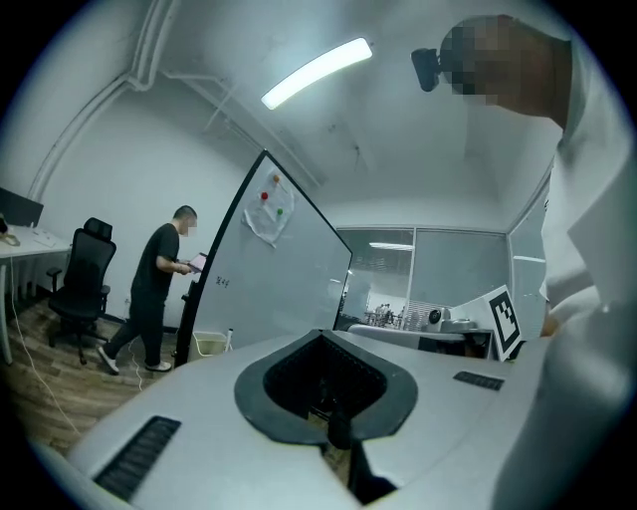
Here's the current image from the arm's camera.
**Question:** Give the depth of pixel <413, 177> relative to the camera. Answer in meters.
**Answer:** 2.055m.

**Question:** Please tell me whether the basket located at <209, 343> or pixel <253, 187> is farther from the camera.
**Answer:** Pixel <253, 187>.

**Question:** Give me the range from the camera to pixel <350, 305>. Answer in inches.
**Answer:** 77.6in.

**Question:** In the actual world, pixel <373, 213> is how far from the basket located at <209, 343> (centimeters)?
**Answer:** 239.1cm.

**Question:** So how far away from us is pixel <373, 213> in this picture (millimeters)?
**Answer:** 2214mm.

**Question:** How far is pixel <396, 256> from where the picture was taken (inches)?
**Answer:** 73.6in.

